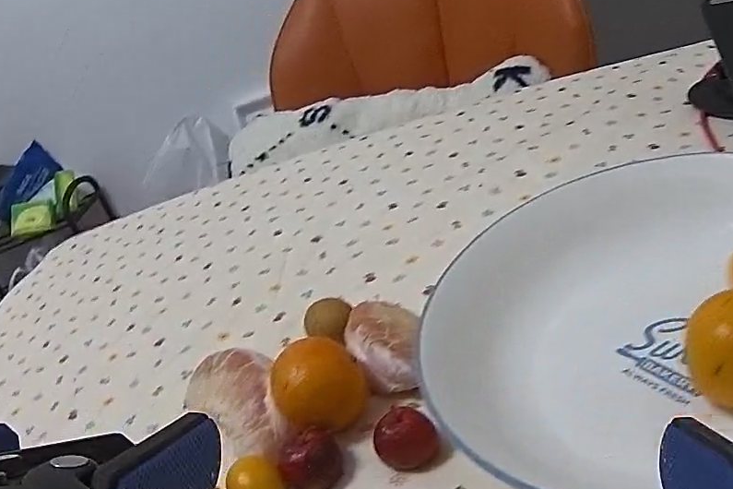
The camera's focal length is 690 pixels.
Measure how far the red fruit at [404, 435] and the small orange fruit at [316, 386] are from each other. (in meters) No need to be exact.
They're about 0.04 meters apart.

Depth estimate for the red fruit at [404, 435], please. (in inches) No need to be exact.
It's 10 inches away.

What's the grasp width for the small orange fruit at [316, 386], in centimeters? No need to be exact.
About 4 centimeters.

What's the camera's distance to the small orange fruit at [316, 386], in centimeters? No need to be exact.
Its depth is about 27 centimeters.

